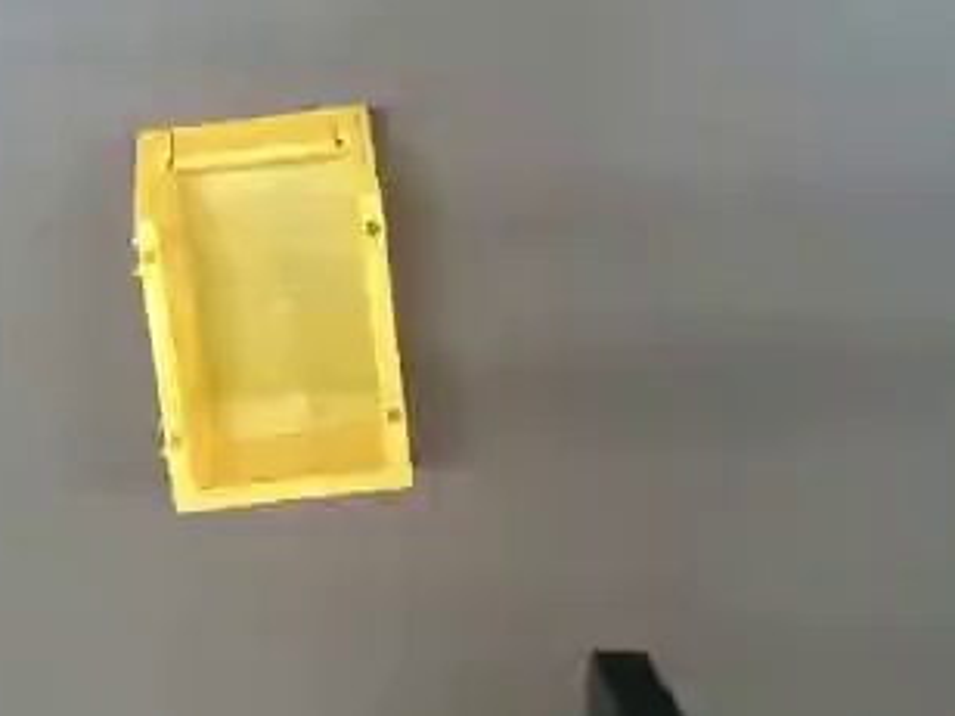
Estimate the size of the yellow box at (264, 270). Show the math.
Real size ≈ 18.6 cm
Edge pixels: (246, 120), (292, 501)
Size in the image = sqrt((292 - 246)^2 + (501 - 120)^2) = 384 px
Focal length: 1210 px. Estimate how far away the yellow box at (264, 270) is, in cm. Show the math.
Distance from the camera = focal length * real size / size in the image = 1210 * 18.6 / 384 = 58.6 cm
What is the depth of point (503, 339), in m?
0.64
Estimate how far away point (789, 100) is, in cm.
61.6
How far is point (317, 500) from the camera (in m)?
0.65
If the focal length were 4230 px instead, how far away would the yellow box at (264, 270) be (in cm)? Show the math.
Distance from the camera = focal length * real size / size in the image = 4230 * 18.6 / 384 = 204.9 cm
